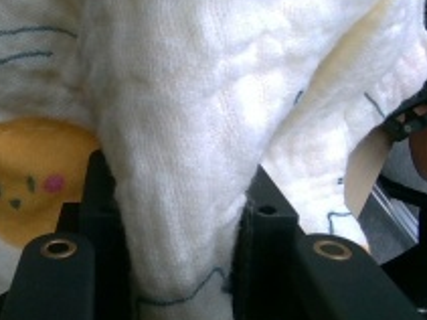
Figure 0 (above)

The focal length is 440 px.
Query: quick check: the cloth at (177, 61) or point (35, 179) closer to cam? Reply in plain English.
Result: The cloth at (177, 61), by the look of it.
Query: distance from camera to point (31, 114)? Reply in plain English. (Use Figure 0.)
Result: I'd say 0.093 metres.
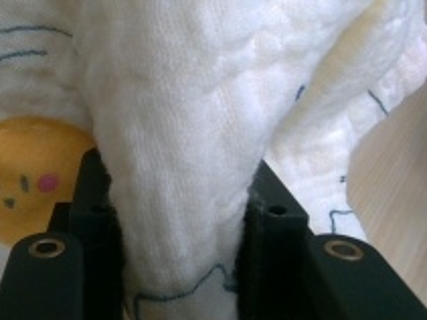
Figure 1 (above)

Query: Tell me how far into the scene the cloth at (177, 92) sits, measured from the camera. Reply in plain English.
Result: Roughly 0.070 metres.
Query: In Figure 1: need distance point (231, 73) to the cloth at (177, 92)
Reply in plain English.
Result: The distance is about 0.010 metres.
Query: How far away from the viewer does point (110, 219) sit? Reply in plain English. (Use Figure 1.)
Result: Roughly 0.075 metres from the viewpoint.
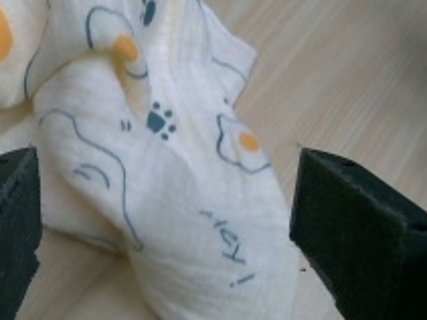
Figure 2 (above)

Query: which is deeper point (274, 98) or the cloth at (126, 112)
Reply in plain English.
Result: I'd go with point (274, 98).
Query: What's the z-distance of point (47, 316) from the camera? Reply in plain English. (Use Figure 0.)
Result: 0.054 metres, roughly.
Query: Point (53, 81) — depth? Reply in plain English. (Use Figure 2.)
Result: It's about 0.140 metres away.
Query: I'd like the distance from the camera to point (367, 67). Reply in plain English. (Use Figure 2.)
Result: Estimated at 0.284 metres.
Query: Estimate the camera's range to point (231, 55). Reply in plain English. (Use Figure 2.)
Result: Roughly 0.224 metres from the viewpoint.
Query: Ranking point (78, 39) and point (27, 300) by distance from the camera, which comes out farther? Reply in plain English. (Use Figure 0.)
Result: Point (78, 39) is deeper.
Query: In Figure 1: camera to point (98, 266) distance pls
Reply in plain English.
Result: Somewhere near 0.075 metres.
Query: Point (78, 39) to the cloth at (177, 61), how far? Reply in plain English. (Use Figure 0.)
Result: It's about 0.026 metres.
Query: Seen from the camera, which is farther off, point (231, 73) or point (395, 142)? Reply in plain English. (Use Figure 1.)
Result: My answer is point (395, 142).
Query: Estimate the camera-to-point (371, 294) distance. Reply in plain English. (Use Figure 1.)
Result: Approximately 0.066 metres.
